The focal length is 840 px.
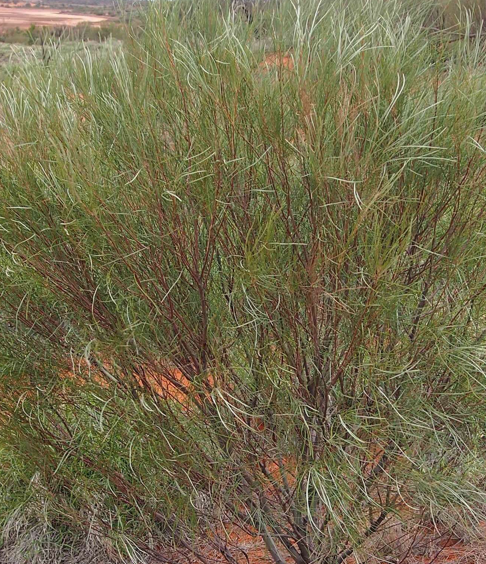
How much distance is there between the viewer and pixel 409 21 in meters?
2.88

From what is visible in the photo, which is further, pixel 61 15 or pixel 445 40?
pixel 61 15

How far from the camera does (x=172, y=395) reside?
10.0 ft

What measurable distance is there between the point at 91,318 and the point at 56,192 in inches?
18.5

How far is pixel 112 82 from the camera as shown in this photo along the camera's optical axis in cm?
306

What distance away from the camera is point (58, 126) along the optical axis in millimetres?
2833

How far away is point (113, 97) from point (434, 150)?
110cm

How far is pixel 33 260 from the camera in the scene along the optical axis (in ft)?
9.69

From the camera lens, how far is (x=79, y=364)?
3241 millimetres

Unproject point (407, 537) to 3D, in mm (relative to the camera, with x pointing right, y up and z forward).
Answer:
(790, -1231, 3955)

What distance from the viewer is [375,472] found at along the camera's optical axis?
9.85ft

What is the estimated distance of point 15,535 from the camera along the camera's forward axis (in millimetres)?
5197

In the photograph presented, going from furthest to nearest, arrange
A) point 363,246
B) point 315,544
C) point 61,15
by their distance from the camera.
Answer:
point 61,15
point 315,544
point 363,246

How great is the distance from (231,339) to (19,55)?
1830mm

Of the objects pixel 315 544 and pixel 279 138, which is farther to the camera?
pixel 315 544

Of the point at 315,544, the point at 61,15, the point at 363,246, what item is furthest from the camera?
the point at 61,15

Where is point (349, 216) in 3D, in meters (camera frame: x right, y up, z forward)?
(0.33, 0.20, 2.60)

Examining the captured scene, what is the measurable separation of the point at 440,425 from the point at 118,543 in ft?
4.32

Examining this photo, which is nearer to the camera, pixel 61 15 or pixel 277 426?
pixel 277 426

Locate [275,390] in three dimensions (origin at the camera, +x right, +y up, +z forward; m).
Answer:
(0.11, -0.37, 2.84)

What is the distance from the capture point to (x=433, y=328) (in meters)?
2.75

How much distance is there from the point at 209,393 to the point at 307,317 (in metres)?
0.42

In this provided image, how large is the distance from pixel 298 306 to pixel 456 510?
1.00m
